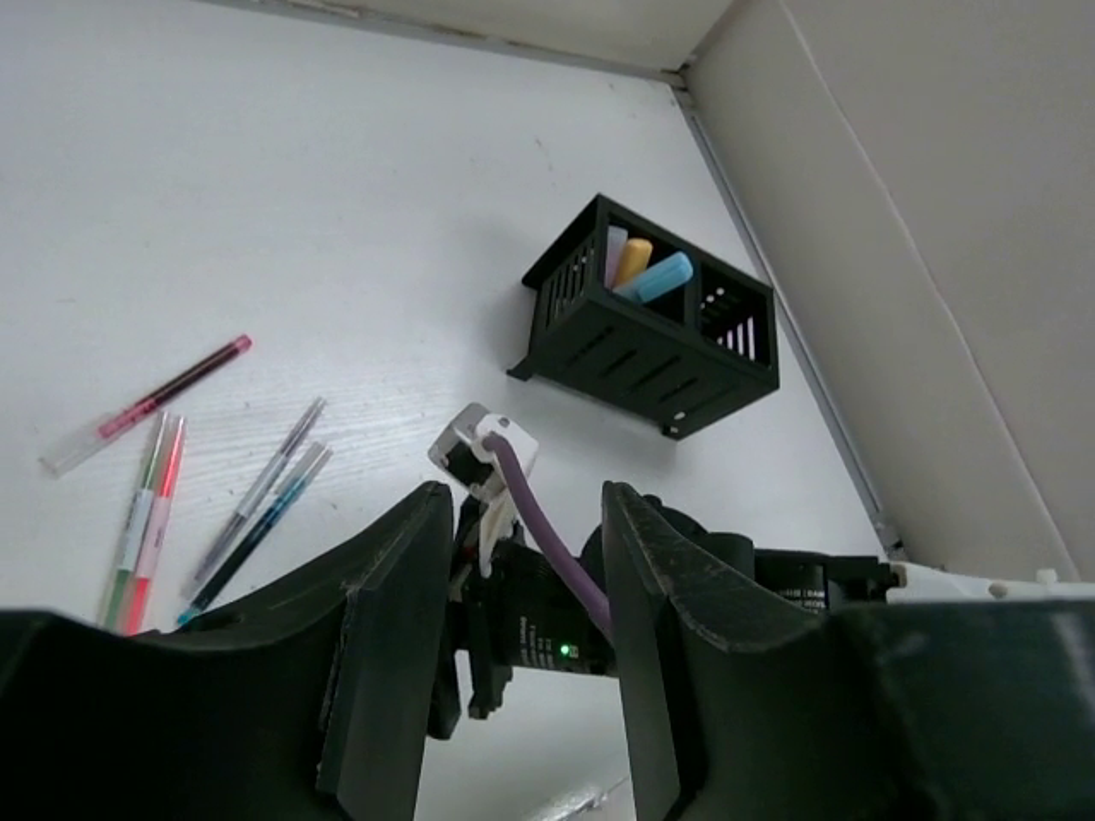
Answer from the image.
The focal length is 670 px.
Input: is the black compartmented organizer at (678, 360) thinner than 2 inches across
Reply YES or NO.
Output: NO
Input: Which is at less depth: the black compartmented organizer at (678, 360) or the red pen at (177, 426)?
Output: the red pen
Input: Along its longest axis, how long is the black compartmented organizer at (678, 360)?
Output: 9.0 inches
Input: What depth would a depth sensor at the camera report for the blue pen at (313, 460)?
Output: 18.1 inches
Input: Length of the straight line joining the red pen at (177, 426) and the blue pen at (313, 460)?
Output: 3.4 inches
